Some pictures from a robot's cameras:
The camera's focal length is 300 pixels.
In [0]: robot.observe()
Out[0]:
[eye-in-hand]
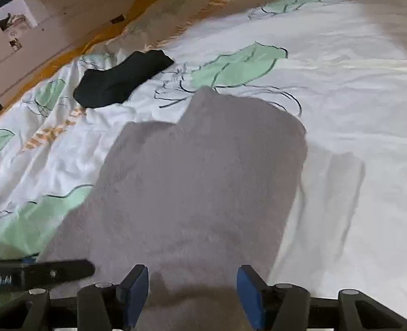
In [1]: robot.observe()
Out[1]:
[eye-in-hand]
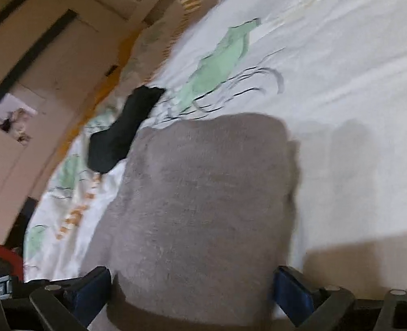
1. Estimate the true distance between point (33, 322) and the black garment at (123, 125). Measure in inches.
Approximately 25.7 inches
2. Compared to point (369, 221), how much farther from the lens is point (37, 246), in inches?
Approximately 24.2 inches
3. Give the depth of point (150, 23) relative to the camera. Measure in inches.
Approximately 55.8 inches
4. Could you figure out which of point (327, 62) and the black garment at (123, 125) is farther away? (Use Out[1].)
The black garment at (123, 125)
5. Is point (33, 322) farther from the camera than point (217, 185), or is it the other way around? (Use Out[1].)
Point (217, 185)
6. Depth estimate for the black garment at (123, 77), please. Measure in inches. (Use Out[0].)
Approximately 29.0 inches
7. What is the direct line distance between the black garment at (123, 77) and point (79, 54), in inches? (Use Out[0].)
Approximately 22.9 inches
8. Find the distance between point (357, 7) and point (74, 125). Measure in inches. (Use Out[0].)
Approximately 30.4 inches
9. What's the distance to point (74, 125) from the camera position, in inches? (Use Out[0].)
Approximately 28.3 inches
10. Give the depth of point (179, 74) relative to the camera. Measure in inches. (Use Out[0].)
Approximately 27.5 inches
